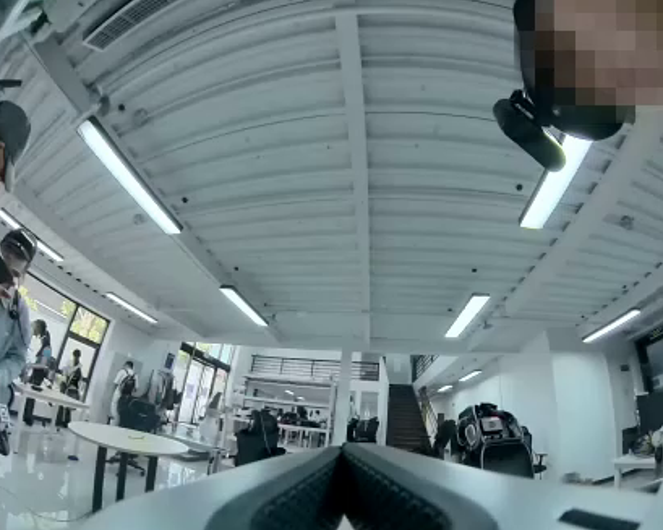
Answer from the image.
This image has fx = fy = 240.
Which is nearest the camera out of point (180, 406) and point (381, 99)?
point (381, 99)
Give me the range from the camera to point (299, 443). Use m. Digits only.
3.40
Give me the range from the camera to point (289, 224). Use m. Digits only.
2.48
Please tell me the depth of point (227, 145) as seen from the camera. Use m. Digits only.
1.80
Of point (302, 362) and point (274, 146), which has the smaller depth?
point (274, 146)
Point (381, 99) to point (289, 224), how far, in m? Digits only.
1.40
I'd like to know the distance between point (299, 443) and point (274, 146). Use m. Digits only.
4.22
